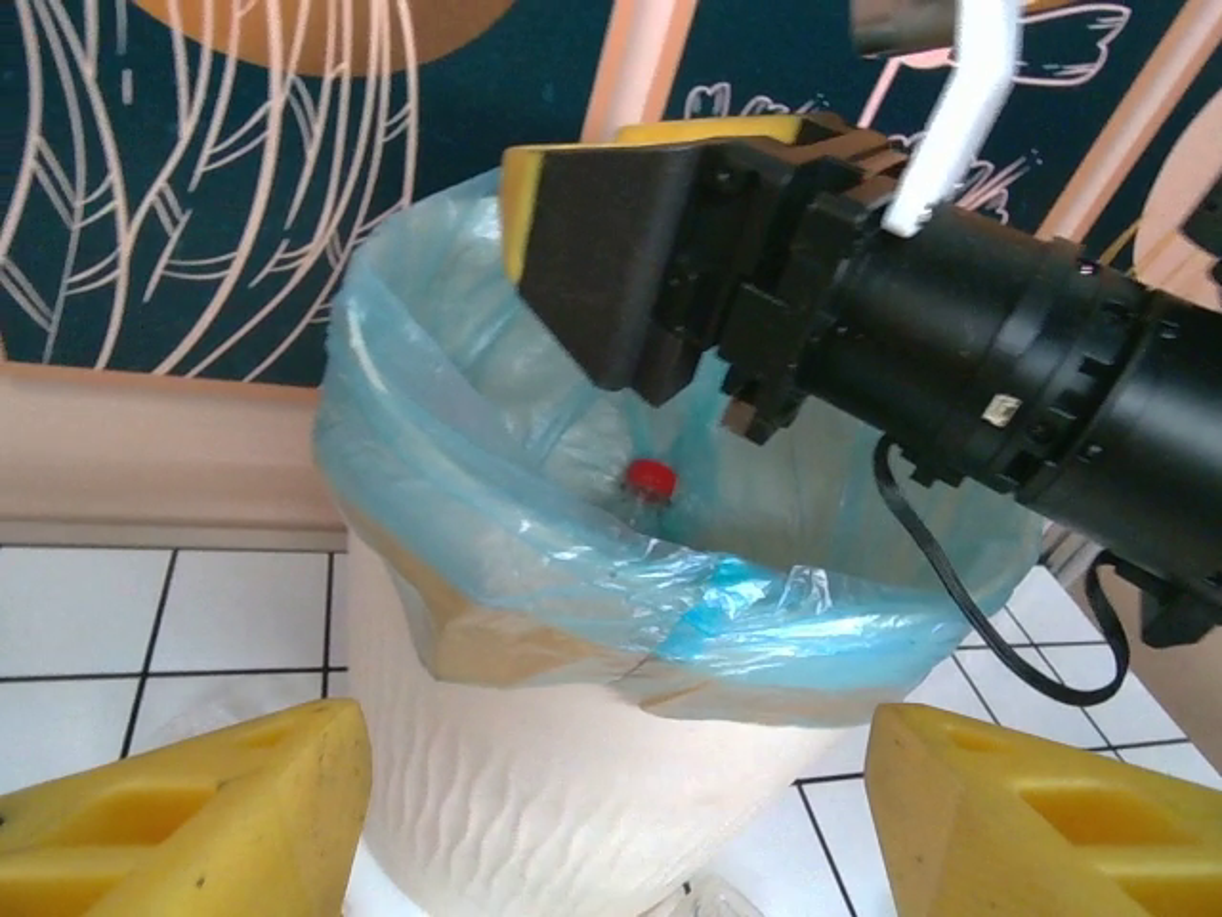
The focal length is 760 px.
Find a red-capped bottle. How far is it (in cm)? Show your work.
Location: (655, 480)
Edge pixels: (621, 485), (668, 504)
Span in the image = sqrt((668 - 621)**2 + (504 - 485)**2) = 51 px
Real span ~ 3.1 cm
Distance from the camera = focal length * real span / span in the image = 760 * 3.1 / 51 = 46.2 cm
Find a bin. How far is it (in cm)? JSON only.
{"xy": [573, 767], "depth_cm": 24.2}
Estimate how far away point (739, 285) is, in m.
0.165
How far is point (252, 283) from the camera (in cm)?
44.5
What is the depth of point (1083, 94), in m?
0.485
